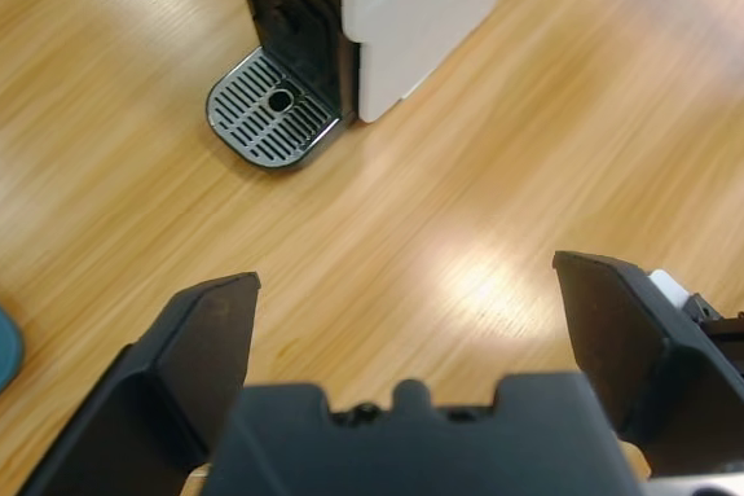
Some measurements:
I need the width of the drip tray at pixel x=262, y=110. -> 0.083 m or so.
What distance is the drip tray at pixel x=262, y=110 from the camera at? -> About 0.289 m.
